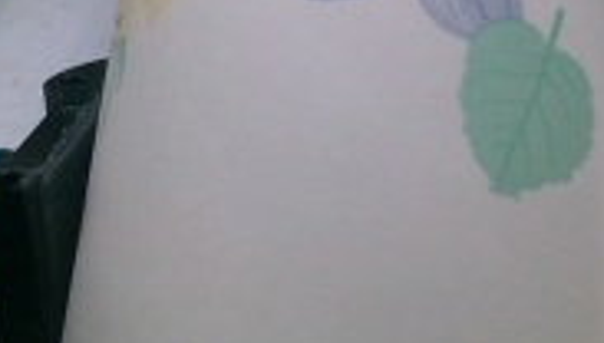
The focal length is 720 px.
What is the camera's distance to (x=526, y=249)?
0.181 ft

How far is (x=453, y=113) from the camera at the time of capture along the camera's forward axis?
2.21 inches

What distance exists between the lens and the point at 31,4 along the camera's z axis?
0.322 m

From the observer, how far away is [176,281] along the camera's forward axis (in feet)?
0.183

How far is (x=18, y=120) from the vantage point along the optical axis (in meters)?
0.279

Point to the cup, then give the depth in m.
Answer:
(368, 113), 0.056 m

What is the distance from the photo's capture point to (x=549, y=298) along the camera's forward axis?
0.055m

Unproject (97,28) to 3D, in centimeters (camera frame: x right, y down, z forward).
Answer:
(-9.1, -6.4, 31.3)

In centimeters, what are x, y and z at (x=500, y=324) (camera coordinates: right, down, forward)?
(1.4, 1.1, 5.4)

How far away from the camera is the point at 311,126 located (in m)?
0.056

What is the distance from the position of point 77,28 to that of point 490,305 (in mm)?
292

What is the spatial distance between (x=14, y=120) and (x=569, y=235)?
26.1cm

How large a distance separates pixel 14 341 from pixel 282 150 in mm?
41

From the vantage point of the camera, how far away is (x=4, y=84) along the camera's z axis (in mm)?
291
